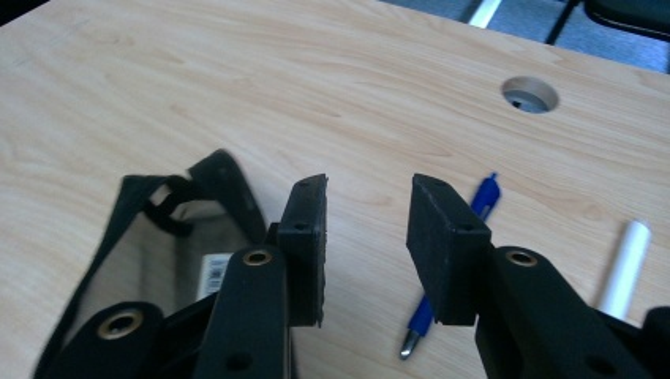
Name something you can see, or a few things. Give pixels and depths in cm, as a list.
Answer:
- blue pen (487, 193): 24.0 cm
- white pen (623, 267): 20.9 cm
- pouch (157, 253): 23.0 cm

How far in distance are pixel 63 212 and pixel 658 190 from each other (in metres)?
0.44

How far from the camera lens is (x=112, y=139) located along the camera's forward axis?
0.951 ft

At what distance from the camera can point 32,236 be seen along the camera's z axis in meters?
0.24

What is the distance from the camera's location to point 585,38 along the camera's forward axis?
134.6cm

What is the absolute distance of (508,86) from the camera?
1.061ft

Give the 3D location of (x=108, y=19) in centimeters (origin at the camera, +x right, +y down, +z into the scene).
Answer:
(-26.3, -19.7, 39.5)

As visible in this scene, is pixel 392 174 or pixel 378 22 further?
pixel 378 22

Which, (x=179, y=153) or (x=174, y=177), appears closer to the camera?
(x=174, y=177)

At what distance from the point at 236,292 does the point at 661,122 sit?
37.6 centimetres

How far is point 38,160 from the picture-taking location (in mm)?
279

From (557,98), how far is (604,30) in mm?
1485

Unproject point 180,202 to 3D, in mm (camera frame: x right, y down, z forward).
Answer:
(-101, 9, 226)

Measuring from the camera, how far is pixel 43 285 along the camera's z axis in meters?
0.22

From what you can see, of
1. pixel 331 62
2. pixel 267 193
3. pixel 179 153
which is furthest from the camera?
pixel 331 62

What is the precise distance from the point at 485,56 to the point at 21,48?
48.7cm

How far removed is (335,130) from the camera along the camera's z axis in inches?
11.41

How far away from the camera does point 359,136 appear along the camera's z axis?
0.937ft
